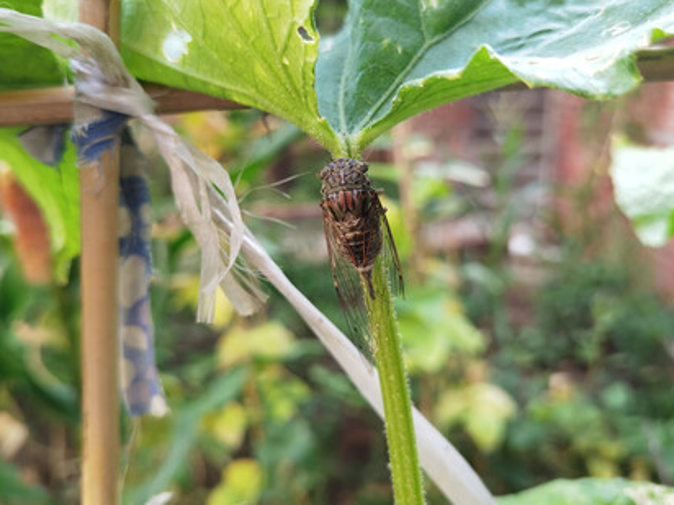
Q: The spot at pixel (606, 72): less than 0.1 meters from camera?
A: no
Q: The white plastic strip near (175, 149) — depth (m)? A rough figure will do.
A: 0.19
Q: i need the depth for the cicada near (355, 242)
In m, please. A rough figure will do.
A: 0.18
